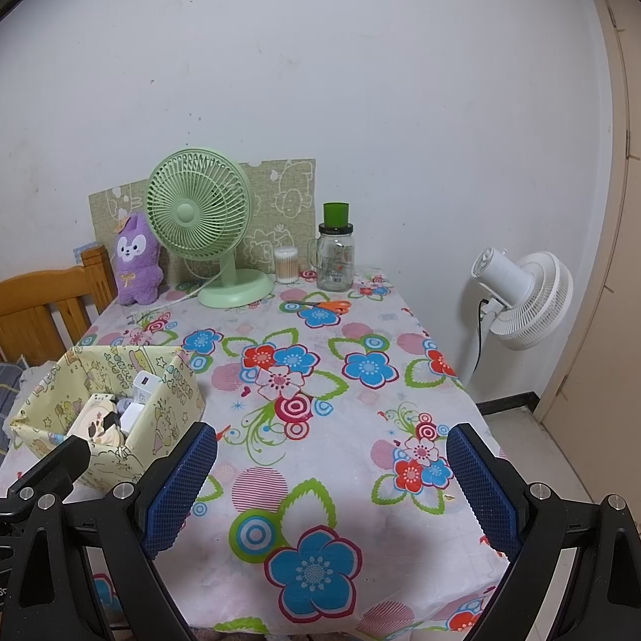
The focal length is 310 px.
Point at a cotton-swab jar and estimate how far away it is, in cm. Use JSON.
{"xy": [287, 260], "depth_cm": 67.4}
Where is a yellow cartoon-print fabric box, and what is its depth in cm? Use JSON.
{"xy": [85, 372], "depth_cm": 33.2}
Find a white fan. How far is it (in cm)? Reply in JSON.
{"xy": [534, 289], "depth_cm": 64.9}
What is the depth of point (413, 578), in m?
0.200
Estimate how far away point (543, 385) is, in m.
1.179
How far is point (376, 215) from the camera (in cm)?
71.8
